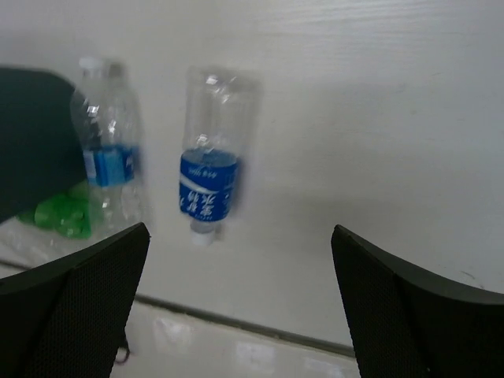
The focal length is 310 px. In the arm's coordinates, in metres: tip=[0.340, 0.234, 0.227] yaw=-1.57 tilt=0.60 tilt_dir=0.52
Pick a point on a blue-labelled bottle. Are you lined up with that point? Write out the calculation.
Blue-labelled bottle: pixel (217, 100)
Going straight down, the gripper lands at: (310, 141)
Offset right in the image ≈ -0.110 m
Offset up in the image ≈ 0.040 m
Image right, in the arm's axes = (cos(yaw), sin(yaw)) = (cos(-1.57), sin(-1.57)) = (0.001, -1.000)
Image up, in the arm's axes = (-sin(yaw), cos(yaw)) = (1.000, 0.001)
Move = offset right · image right + offset up · image up = -0.110 · (0.001, -1.000) + 0.040 · (1.000, 0.001) = (0.040, 0.110) m
New position = tip + move = (0.340, 0.234) + (0.040, 0.110) = (0.380, 0.344) m
Distance to move = √(0.040² + 0.110²) = 0.117 m
Lined up (within 0.02 m)? 0.117 ≥ 0.02, so no
